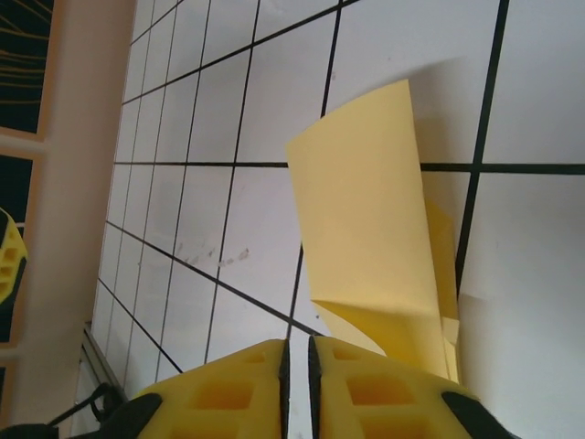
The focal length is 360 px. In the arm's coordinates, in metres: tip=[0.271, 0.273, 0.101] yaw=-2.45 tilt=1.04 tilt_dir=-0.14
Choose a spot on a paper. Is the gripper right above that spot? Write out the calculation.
Paper: pixel (375, 229)
Going straight down, the gripper lands at: (455, 335)
Error right in the picture ~ -0.033 m
Error up in the picture ~ 0.049 m
Picture right, in the arm's axes = (cos(yaw), sin(yaw)) = (cos(-2.45), sin(-2.45)) = (-0.770, -0.638)
Picture up, in the arm's axes = (-sin(yaw), cos(yaw)) = (0.638, -0.770)
Move = error right * picture right + error up * picture up = -0.033 * (-0.770, -0.638) + 0.049 * (0.638, -0.770) = (0.057, -0.017) m
Target = tip + move = (0.271, 0.273) + (0.057, -0.017) = (0.328, 0.256) m
Length of the move = sqrt(0.057**2 + (-0.017)**2) = 0.059 m
Lined up (within 0.02 m)? 0.059 >= 0.02, so no
